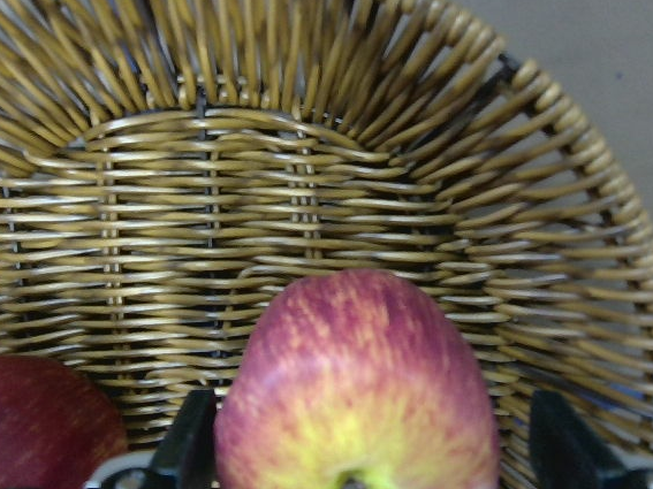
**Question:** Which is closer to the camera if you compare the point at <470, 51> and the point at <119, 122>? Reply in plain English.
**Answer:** Out of the point at <470, 51> and the point at <119, 122>, closest to the camera is the point at <470, 51>.

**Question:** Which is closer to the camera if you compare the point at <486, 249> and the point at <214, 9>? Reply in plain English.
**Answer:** Out of the point at <486, 249> and the point at <214, 9>, closest to the camera is the point at <214, 9>.

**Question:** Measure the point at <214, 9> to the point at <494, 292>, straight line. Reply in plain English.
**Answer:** The segment joining the point at <214, 9> and the point at <494, 292> has a length of 0.11 m.

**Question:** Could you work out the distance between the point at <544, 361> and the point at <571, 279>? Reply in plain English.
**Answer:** A string stretched from the point at <544, 361> to the point at <571, 279> would measure 0.03 m.

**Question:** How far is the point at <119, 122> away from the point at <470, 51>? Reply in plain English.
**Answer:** The point at <119, 122> and the point at <470, 51> are 0.10 m apart.

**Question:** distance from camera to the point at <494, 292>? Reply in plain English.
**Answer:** The depth of the point at <494, 292> is 0.17 m.

